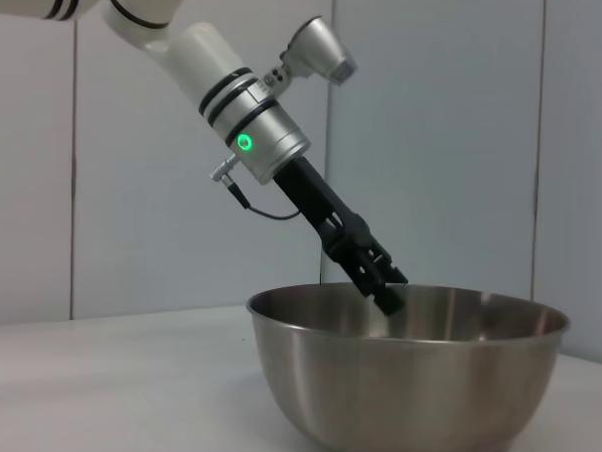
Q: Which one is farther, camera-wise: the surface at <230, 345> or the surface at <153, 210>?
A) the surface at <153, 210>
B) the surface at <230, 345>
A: A
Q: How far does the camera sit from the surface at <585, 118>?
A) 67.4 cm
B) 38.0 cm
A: A
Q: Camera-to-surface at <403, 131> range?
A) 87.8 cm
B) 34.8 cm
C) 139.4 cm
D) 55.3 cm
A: A
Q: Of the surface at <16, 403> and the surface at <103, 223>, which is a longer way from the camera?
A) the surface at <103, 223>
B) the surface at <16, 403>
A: A
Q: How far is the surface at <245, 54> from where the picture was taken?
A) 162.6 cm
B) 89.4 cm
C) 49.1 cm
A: B
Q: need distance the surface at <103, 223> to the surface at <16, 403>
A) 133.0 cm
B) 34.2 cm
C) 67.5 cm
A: B
